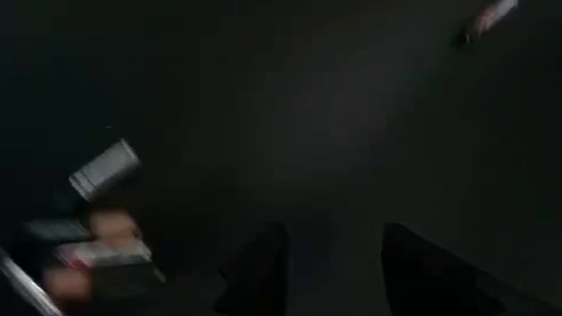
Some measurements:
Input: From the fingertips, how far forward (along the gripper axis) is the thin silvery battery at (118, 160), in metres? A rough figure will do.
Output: Estimated 0.09 metres.
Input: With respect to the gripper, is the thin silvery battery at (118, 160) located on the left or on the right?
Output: Left, judging by the image.
